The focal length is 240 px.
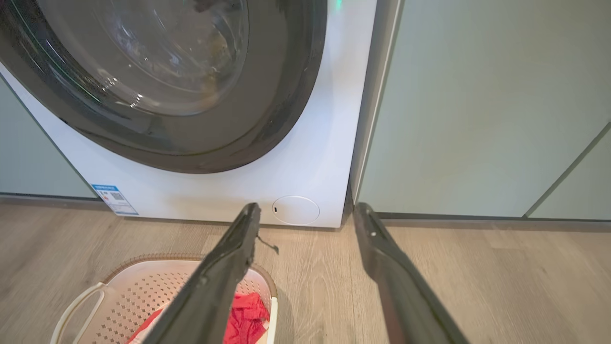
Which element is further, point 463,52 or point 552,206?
point 552,206

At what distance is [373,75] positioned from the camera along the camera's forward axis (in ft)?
1.167

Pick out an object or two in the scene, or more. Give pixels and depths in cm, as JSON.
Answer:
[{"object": "basket", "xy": [143, 292], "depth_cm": 40.3}]

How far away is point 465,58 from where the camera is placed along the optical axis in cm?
33.0

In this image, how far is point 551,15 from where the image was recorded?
0.949ft

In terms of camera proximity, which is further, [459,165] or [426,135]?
[459,165]

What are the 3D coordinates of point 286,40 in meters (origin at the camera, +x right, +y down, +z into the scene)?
(-0.021, -0.155, 0.278)

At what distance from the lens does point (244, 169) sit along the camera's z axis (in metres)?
0.469

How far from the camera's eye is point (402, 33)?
0.313 m

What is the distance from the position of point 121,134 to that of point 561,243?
3.410ft

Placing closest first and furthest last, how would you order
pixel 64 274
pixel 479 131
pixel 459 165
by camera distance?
pixel 479 131
pixel 459 165
pixel 64 274

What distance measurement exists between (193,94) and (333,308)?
1.588ft

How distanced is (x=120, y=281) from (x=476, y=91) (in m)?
0.650

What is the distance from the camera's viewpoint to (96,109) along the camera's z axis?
0.379 meters

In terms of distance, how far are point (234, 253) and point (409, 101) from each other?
0.379 m

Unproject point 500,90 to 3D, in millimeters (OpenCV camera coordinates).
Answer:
(307, -126, 358)

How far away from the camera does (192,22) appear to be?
320 millimetres

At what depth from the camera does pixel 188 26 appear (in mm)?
325
